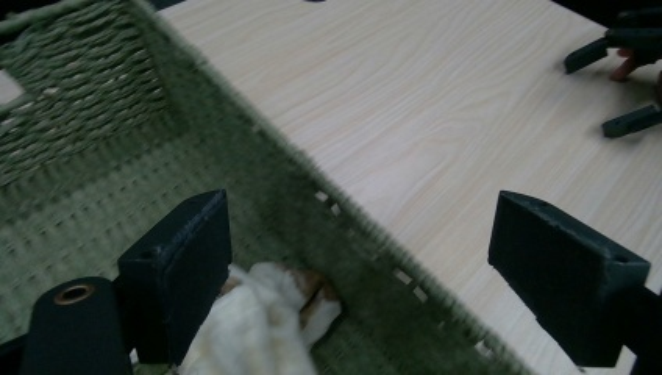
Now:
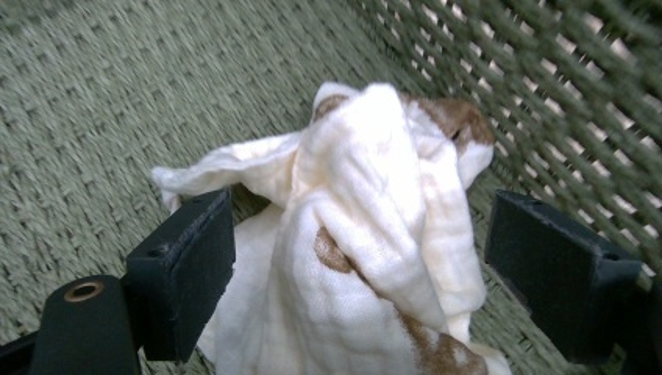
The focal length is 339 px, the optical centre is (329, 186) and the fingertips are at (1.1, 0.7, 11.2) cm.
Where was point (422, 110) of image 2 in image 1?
[292, 277]
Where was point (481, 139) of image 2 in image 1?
[330, 297]
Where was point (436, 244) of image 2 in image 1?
out of view
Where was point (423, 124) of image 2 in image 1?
[287, 293]
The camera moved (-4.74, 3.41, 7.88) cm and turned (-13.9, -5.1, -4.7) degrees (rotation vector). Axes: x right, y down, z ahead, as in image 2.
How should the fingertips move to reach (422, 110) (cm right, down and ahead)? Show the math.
Match in image 1: (292, 277)
Lens distortion: small
Corrected for the turn = (292, 277) rotated by (13.9, 5.1, 4.7) degrees = (319, 190)
Parallax in x = 319 − 422 = -103 px
Pixels from centre = 319 − 329 = -10 px
Depth = (focal length × move right − pixels from centre × move ahead) ÷ parallax = (339 × (-4.74) − (-10) × 7.88) ÷ (-103) = (-1606.86 − (-78.8)) ÷ (-103) = -1528.06 ÷ (-103) = 14.8 cm
Right of the camera = (x − centre x) × depth ÷ focal length = (422 − 329) × 14.8 ÷ 339 = 4.1 cm
Down from the camera = (y − centre y) × depth ÷ focal length = (110 − 186) × 14.8 ÷ 339 = -3.3 cm
From the fingertips = (right, down, depth) − fingertips = (4.1, -3.3, 14.8) − (1.1, 0.7, 11.2) = (3.0, -4.0, 3.6) cm
Between the fingers? no
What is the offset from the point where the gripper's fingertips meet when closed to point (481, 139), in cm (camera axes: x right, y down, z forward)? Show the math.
Match in image 1: (330, 297)
Lens distortion: small
Corrected for the turn = (330, 297) rotated by (13.9, 5.1, 4.7) degrees = (354, 212)
Parallax in x = 354 − 481 = -127 px
Pixels from centre = 354 − 329 = 25 px
Depth = (focal length × move right − pixels from centre × move ahead) ÷ parallax = (339 × (-4.74) − 25 × 7.88) ÷ (-127) = (-1606.86 − 197) ÷ (-127) = -1803.86 ÷ (-127) = 14.2 cm
Right of the camera = (x − centre x) × depth ÷ focal length = (481 − 329) × 14.2 ÷ 339 = 6.4 cm
Down from the camera = (y − centre y) × depth ÷ focal length = (139 − 186) × 14.2 ÷ 339 = -2.0 cm
From the fingertips = (right, down, depth) − fingertips = (6.4, -2.0, 14.2) − (1.1, 0.7, 11.2) = (5.3, -2.7, 3.0) cm
Between the fingers? no
